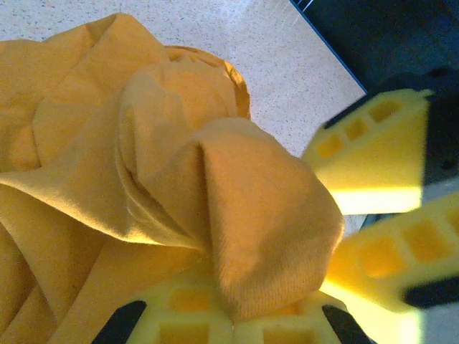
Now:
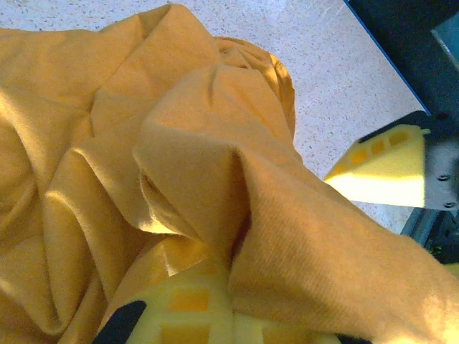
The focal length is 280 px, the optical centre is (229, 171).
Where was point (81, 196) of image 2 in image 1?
[18, 204]
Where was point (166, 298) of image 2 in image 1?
on the gripper
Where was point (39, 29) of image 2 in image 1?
out of view
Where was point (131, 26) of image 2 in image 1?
[78, 35]
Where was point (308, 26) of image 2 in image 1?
[264, 35]
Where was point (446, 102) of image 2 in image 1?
hidden
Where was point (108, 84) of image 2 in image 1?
[54, 94]
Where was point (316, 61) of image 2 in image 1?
[273, 67]
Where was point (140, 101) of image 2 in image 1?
[87, 109]
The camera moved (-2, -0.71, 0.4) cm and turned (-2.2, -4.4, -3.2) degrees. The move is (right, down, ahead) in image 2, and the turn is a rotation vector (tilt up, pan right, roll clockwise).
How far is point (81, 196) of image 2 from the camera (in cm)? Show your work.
In image 1: (18, 204)
Lens distortion: small
Corrected for the turn = (18, 204) rotated by (2.2, 4.4, 3.2) degrees = (49, 181)
Parallax in x = 49 - 81 = -32 px
Pixels from centre = 49 - 229 = -180 px
Depth = (focal length · move right - pixels from centre · move ahead) / parallax = (280 · (-2) - (-180) · 0.4) / (-32) = (-560 - (-72)) / (-32) = -488 / (-32) = 15.2 cm
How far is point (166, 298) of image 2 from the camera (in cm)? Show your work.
In image 1: it moves with the camera, so can't triangulate
Depth by eye ≈ 6.6 cm
